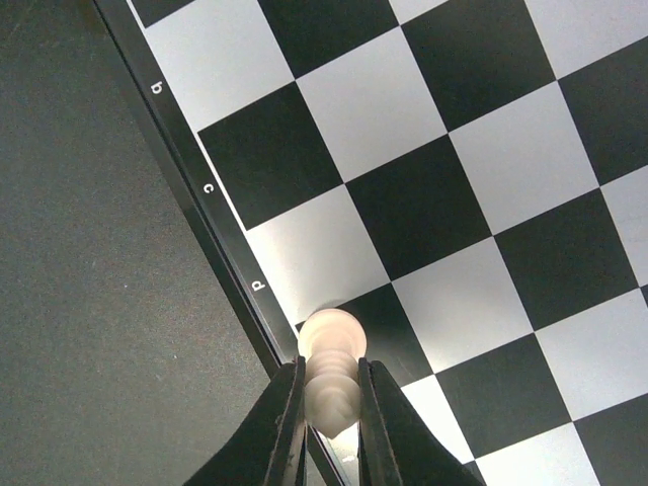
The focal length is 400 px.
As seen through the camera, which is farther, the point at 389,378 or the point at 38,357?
the point at 38,357

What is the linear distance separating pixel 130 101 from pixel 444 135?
9.0 centimetres

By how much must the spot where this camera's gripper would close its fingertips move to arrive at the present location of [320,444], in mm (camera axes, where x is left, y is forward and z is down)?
(3, 29, 30)

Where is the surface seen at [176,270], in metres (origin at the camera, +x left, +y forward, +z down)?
(0.049, 0.136, 0.009)

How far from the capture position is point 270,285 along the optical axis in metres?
0.118

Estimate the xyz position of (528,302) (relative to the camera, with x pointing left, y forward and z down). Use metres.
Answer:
(-0.060, 0.114, 0.017)

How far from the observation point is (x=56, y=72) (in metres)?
0.129

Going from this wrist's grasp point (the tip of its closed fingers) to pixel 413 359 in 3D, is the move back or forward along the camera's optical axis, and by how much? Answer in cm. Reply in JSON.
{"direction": "forward", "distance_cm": 2.3}

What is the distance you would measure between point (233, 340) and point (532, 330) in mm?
96

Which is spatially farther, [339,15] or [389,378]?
[339,15]

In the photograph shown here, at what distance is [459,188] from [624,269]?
53mm

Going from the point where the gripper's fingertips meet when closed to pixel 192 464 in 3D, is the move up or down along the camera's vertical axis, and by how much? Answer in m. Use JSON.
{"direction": "down", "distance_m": 0.049}

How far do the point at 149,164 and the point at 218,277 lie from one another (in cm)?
4.6

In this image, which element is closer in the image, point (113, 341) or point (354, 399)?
point (354, 399)

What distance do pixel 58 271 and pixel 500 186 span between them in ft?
0.486

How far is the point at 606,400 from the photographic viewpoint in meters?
0.117

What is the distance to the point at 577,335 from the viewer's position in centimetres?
11.5

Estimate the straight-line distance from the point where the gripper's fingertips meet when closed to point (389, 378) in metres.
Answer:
0.021

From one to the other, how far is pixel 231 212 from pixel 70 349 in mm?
85

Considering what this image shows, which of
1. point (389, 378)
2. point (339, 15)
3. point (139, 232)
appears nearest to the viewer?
point (389, 378)

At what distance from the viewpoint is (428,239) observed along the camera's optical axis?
0.113 metres

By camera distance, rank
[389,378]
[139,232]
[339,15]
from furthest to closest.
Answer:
[139,232]
[339,15]
[389,378]

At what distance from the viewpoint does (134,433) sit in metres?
0.146

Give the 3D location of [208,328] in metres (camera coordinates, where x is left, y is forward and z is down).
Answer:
(0.039, 0.138, 0.029)

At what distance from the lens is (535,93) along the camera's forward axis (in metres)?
0.106

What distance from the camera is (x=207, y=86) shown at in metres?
0.111

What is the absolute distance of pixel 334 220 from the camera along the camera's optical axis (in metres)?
0.114
